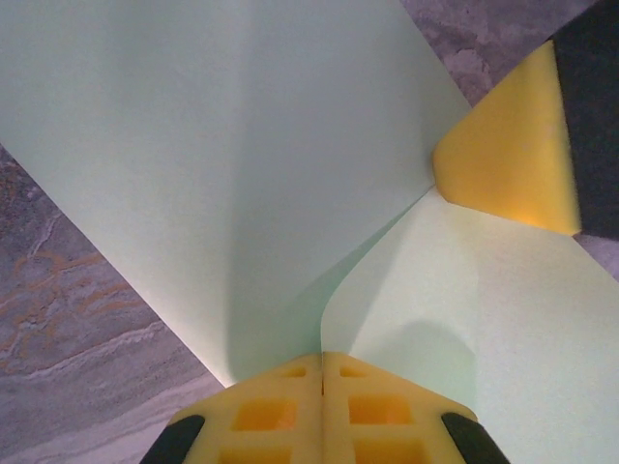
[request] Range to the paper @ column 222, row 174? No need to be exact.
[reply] Around 9 cm.
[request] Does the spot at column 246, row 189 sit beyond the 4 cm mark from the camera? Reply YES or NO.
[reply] YES.
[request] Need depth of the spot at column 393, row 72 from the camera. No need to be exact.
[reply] Around 10 cm.
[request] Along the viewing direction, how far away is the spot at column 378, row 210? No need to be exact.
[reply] Around 10 cm.
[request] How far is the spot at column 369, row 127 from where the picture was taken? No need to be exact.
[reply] Around 10 cm.
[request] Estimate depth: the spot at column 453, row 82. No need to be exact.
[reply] Around 11 cm.
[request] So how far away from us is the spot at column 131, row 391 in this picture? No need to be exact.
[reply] Around 9 cm.
